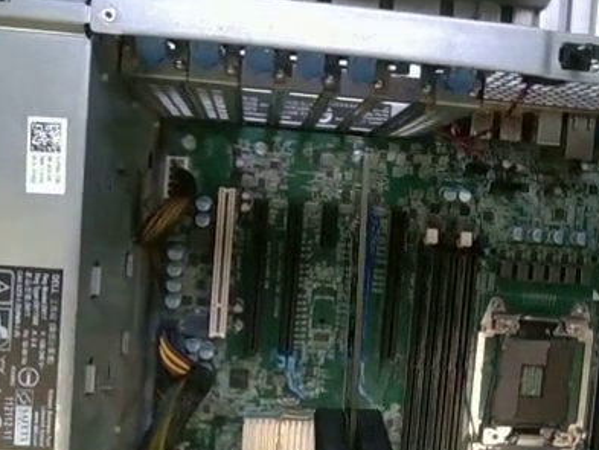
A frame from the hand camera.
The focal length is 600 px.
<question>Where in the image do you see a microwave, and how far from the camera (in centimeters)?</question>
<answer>Not in view.</answer>
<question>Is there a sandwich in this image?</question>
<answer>No.</answer>
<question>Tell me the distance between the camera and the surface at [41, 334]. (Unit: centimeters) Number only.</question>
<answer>20.5</answer>
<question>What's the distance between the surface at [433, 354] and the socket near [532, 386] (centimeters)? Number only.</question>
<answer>6.8</answer>
